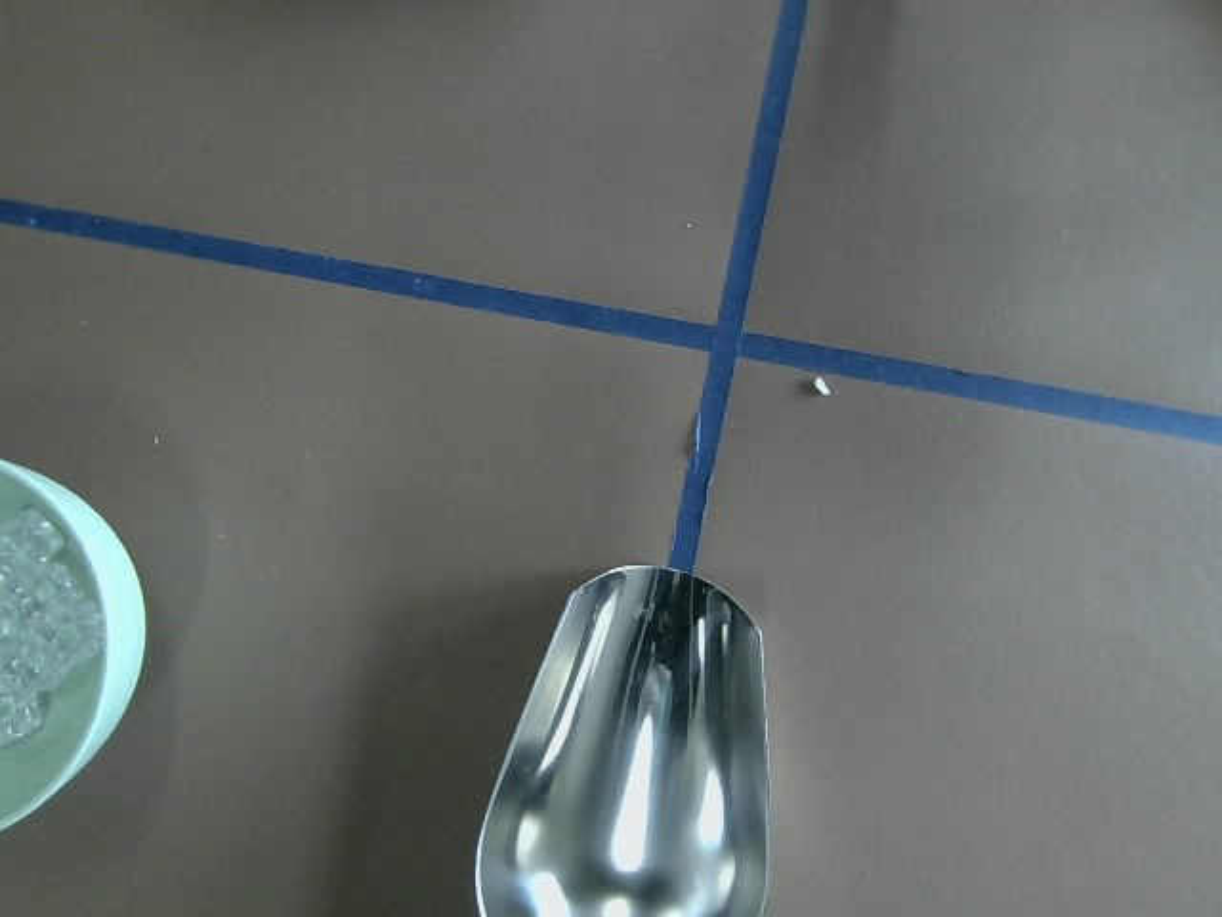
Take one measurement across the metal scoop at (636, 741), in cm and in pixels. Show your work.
Real size ~ 9.1 cm
Opposite edges: (512, 741), (766, 741)
Apparent size = 766 - 512 = 254 px
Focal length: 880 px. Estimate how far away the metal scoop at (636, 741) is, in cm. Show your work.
Distance from the camera = focal length * real size / apparent size = 880 * 9.1 / 254 = 31.5 cm
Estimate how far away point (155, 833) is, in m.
0.349
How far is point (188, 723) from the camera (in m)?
0.350
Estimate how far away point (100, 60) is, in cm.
36.2
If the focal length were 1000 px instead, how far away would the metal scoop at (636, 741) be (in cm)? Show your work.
Distance from the camera = focal length * real size / apparent size = 1000 * 9.1 / 254 = 35.8 cm
